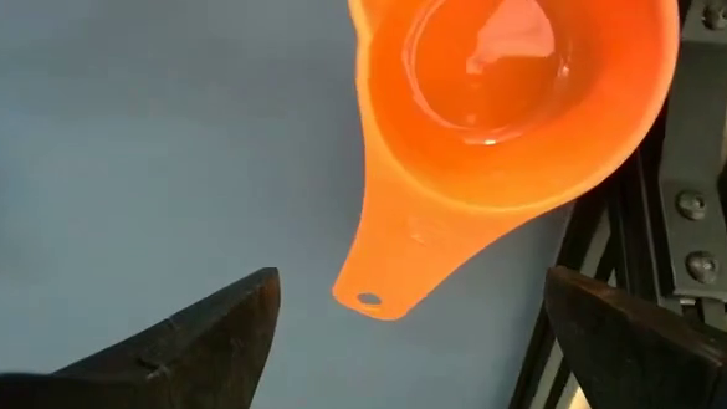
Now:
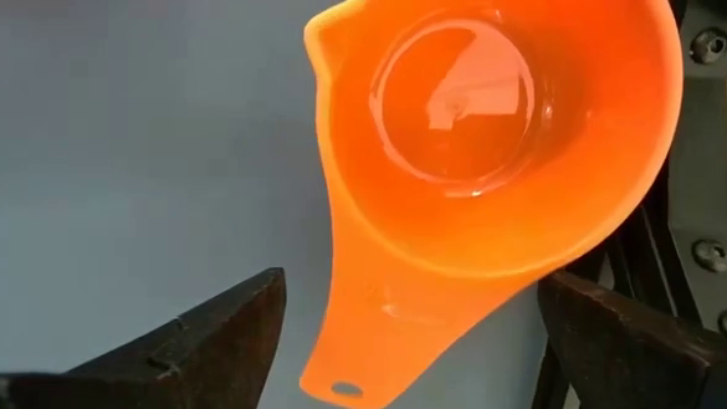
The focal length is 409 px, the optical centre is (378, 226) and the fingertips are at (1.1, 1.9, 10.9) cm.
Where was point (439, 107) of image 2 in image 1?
[468, 61]
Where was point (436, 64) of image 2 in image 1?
[462, 21]
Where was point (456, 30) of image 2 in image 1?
out of view
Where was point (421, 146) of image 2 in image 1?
[449, 97]
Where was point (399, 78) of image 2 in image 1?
[431, 35]
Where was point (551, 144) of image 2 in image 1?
[562, 102]
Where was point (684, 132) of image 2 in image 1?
[685, 94]
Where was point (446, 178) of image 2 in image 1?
[468, 127]
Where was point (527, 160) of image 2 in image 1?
[538, 113]
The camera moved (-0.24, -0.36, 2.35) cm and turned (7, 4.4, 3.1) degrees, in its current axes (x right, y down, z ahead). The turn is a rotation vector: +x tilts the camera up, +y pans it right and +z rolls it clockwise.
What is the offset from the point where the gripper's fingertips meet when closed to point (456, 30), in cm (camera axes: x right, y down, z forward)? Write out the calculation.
In image 1: out of view, so can't triangulate
Depth ≈ 11.6 cm
Right of the camera = (x - centre x) × depth / focal length = (456 - 378) × 11.6 / 409 = 2.2 cm
Down from the camera = (y - centre y) × depth / focal length = (30 - 226) × 11.6 / 409 = -5.6 cm
From the fingertips = (right, down, depth) - fingertips = (2.2, -5.6, 11.6) - (1.1, 1.9, 10.9) = (1.1, -7.5, 0.7) cm
Would closing now pinch that exact spot? no
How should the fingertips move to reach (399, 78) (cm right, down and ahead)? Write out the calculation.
In image 1: (431, 35)
Lens distortion: small, but there's too little parallax to triangulate reliably
Depth ≈ 12.2 cm
Right of the camera = (x - centre x) × depth / focal length = (399 - 378) × 12.2 / 409 = 0.6 cm
Down from the camera = (y - centre y) × depth / focal length = (78 - 226) × 12.2 / 409 = -4.4 cm
From the fingertips = (right, down, depth) - fingertips = (0.6, -4.4, 12.2) - (1.1, 1.9, 10.9) = (-0.5, -6.3, 1.3) cm
Would closing now pinch that exact spot? no
